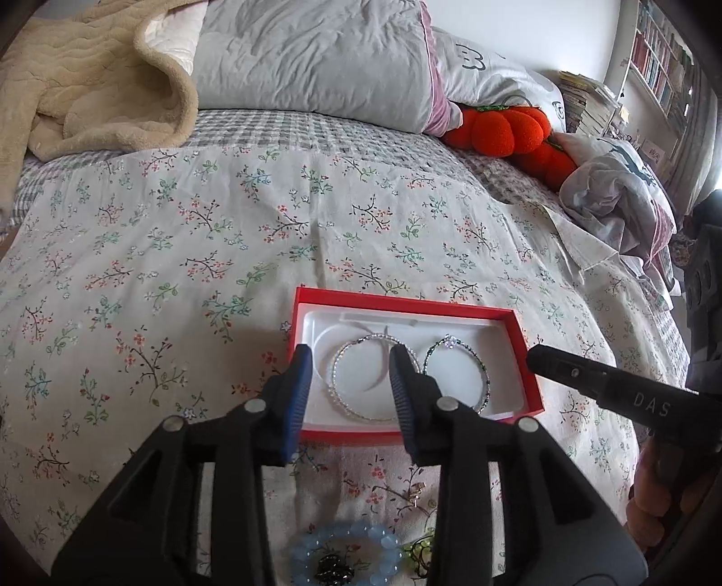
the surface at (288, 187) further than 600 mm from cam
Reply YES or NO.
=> NO.
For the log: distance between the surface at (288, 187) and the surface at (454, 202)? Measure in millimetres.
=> 241
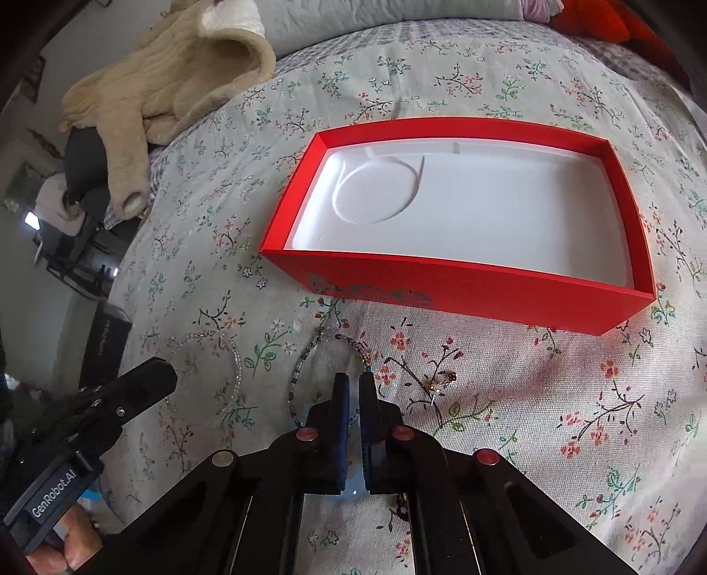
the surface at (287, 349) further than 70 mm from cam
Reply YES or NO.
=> YES.
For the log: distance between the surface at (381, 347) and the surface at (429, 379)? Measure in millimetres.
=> 31
